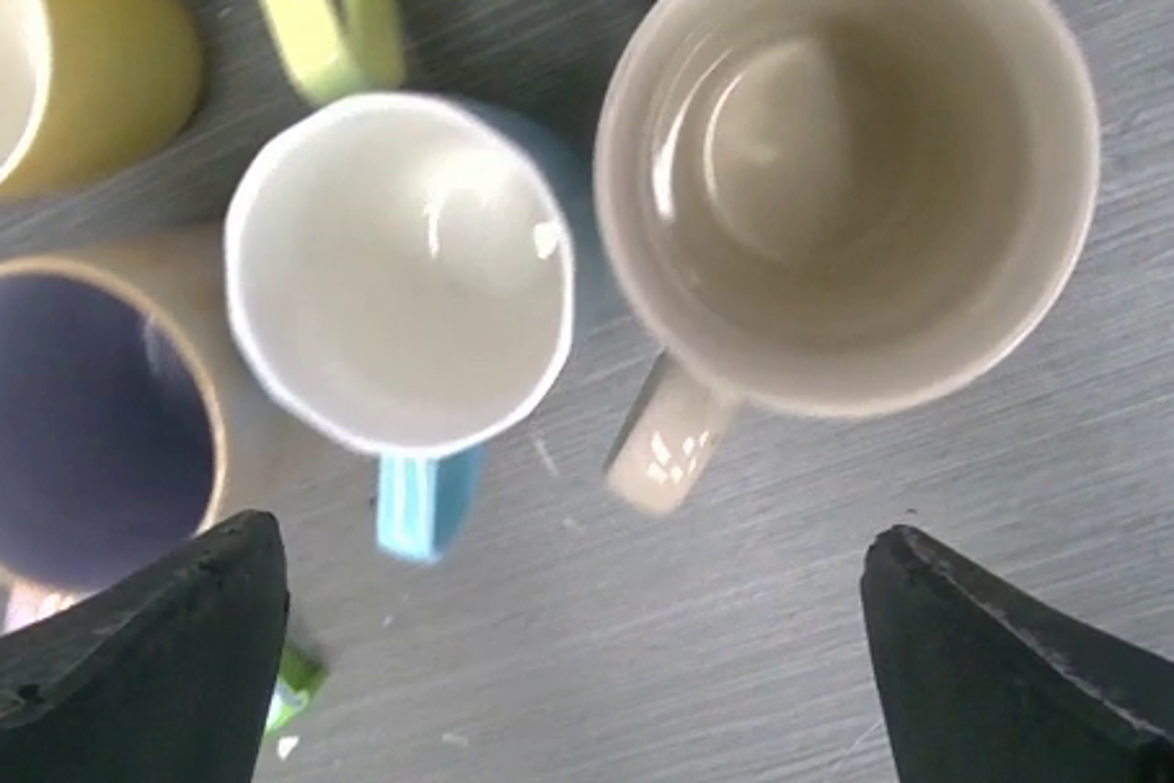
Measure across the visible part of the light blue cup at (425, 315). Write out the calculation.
True span ≈ 8.3 cm
Edge pixels: (237, 196), (545, 391)
Apparent span = √((545 − 237)² + (391 − 196)²) = 365 px
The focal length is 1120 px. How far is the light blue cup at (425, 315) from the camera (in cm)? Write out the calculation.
Distance from the camera = focal length × true span / apparent span = 1120 × 8.3 / 365 = 25.5 cm
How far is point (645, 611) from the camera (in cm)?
38.5
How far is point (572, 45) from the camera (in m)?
0.342
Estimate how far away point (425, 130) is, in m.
0.254
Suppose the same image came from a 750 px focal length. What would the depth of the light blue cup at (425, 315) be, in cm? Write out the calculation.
Distance from the camera = focal length × true span / apparent span = 750 × 8.3 / 365 = 17.1 cm
